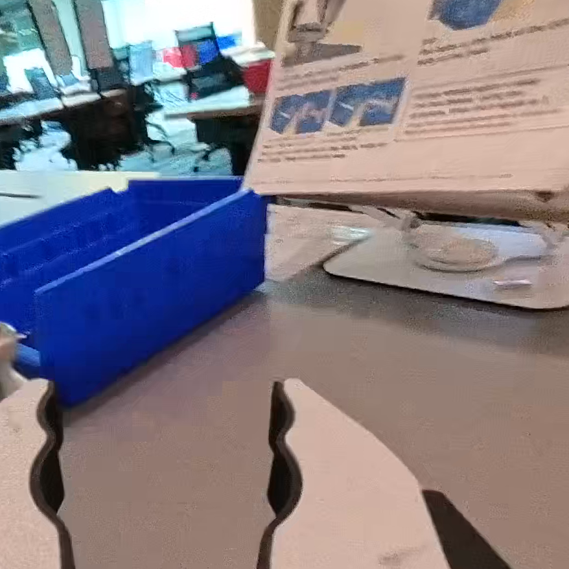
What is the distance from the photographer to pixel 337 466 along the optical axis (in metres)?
0.10

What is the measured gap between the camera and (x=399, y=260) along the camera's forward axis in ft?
1.98

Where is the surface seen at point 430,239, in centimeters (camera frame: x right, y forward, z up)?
(14.7, 64.5, 3.6)

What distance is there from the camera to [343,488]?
0.09 metres

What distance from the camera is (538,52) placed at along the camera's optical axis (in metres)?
0.44

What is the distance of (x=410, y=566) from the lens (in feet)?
0.24

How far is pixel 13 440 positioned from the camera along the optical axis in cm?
8.9

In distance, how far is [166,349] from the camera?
466 mm

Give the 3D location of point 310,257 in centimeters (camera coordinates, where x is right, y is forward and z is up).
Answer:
(2.2, 65.0, 2.2)

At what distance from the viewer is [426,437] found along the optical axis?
339mm

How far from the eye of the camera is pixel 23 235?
536mm
